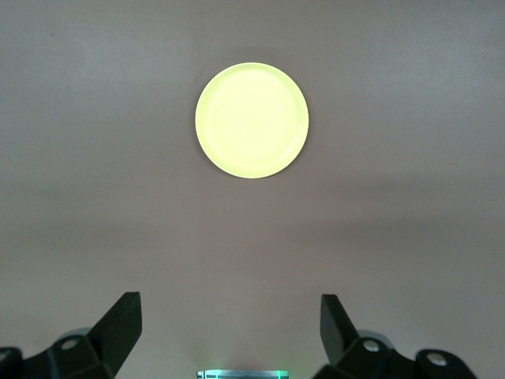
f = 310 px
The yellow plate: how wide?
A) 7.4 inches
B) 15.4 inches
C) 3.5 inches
A) 7.4 inches
